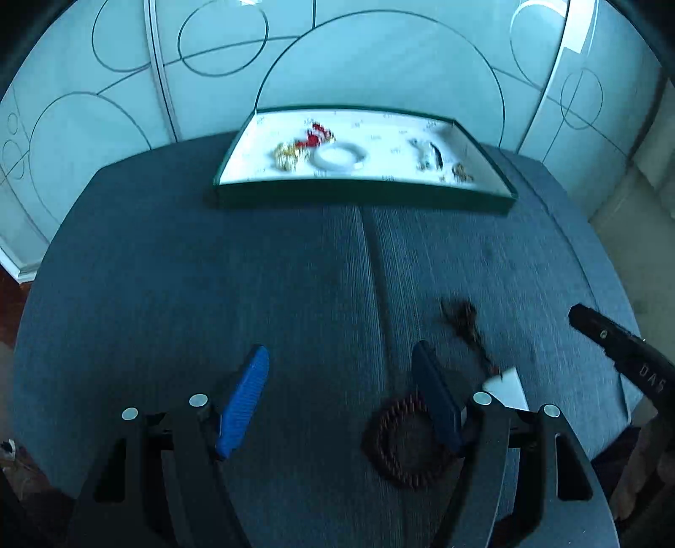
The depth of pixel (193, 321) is 0.173 metres.
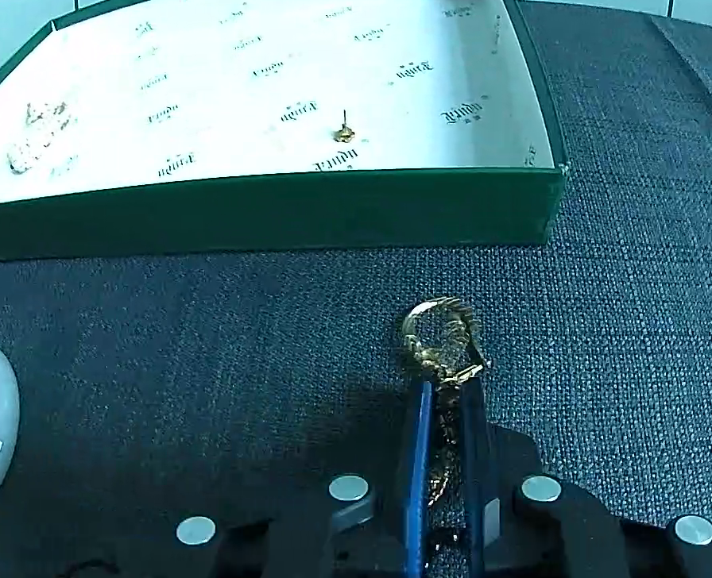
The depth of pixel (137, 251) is 0.172 metres.
